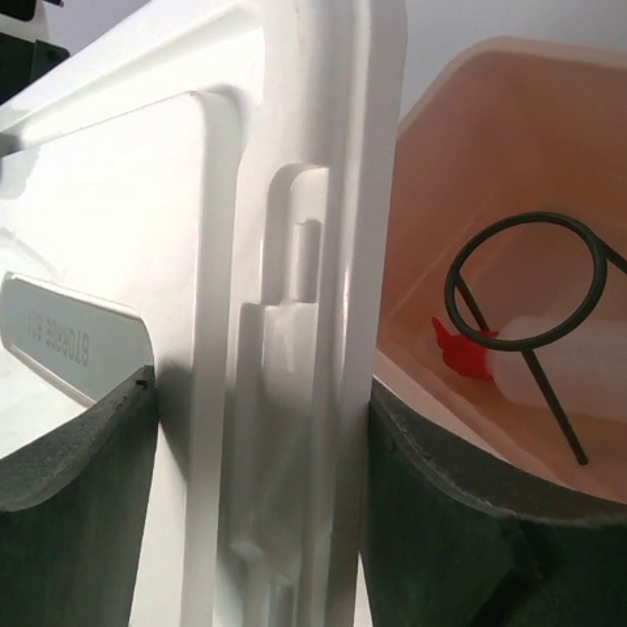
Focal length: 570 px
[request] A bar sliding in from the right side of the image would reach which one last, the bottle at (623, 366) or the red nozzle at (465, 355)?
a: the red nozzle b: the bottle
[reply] a
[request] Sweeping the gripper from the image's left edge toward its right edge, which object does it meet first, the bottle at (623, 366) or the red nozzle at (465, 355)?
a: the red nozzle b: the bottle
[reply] a
